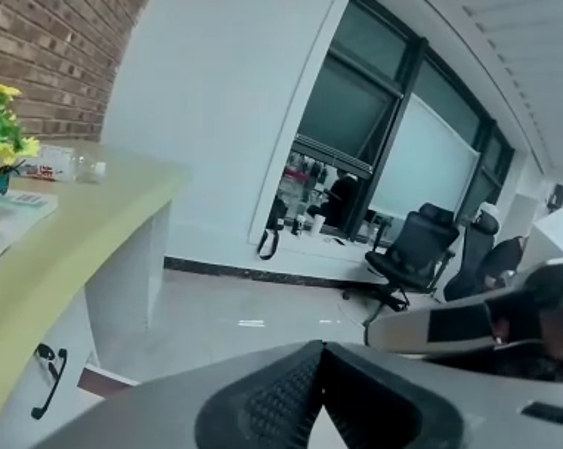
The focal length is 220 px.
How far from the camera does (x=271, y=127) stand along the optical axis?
1.346 metres

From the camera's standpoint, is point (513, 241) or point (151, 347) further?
point (513, 241)

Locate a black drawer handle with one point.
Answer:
(56, 375)

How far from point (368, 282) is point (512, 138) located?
326.7cm

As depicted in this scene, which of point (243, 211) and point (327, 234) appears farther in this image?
point (327, 234)

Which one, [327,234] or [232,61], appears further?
[327,234]

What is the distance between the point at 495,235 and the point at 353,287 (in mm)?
1442

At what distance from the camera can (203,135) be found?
1265mm

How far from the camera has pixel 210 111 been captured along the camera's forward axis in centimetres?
123.2

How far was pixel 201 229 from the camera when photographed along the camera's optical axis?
1.435 metres

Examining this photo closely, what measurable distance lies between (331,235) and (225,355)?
4.617 feet

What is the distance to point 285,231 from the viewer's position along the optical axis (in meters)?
1.712

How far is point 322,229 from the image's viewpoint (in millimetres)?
2043

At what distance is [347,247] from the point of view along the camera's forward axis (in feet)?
6.023

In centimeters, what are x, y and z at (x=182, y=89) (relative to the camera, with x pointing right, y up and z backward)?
(-58.0, 76.4, -115.3)

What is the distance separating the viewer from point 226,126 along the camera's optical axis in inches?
50.51

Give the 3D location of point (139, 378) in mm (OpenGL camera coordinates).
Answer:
(-560, -569, -691)

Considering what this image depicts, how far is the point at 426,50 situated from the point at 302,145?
5.670ft
